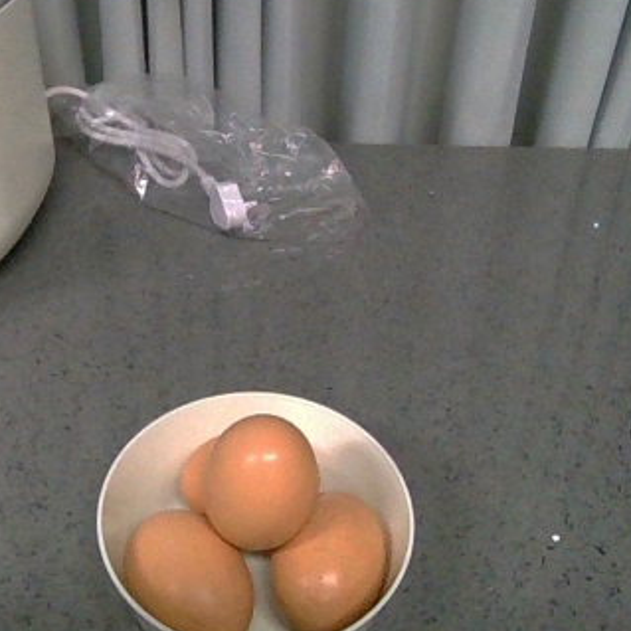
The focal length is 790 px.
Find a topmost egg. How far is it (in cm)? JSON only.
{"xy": [262, 481], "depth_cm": 27.4}
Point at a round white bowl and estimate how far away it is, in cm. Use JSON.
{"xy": [368, 469], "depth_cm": 32.1}
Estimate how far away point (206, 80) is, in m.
0.661
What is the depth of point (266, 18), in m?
0.632
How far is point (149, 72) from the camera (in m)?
0.662
